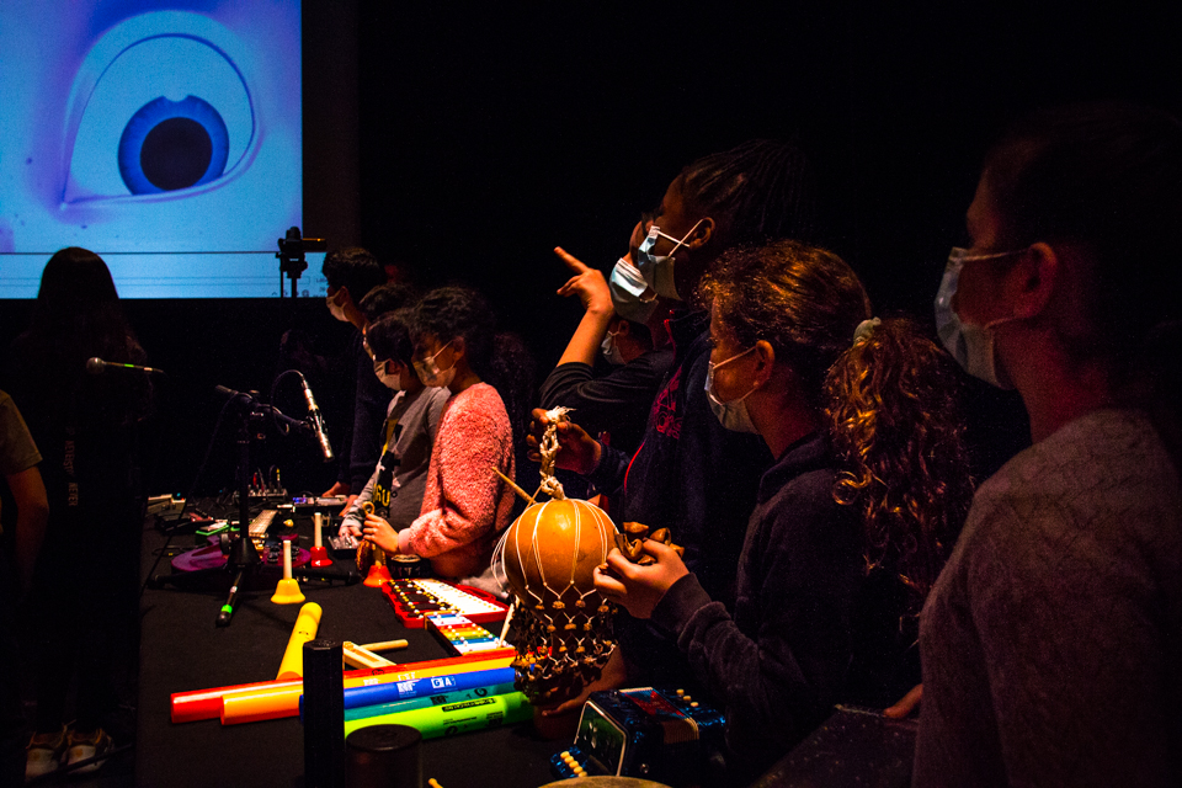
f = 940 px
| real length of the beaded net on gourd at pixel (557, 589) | 39.1 centimetres. |
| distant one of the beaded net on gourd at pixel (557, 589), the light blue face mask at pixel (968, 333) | The beaded net on gourd. |
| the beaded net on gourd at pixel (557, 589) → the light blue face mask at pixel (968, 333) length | 64.0 centimetres. |
